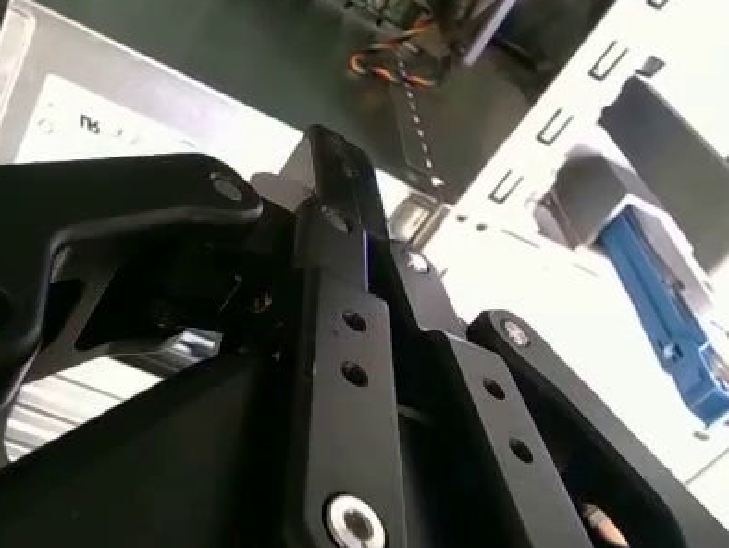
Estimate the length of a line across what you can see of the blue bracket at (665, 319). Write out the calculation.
Real size ≈ 2.0 cm
Opposite edges: (644, 330), (687, 309)
Size in pixels = √((687 − 644)² + (330 − 309)²) = 48 px
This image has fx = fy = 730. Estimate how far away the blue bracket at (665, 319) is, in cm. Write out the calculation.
Distance from the camera = focal length × real size / size in pixels = 730 × 2.0 / 48 = 30.4 cm
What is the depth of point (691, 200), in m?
0.294
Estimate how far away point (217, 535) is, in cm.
6.4
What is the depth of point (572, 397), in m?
0.101
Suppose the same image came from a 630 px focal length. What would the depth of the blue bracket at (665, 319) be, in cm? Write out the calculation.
Distance from the camera = focal length × real size / size in pixels = 630 × 2.0 / 48 = 26.2 cm
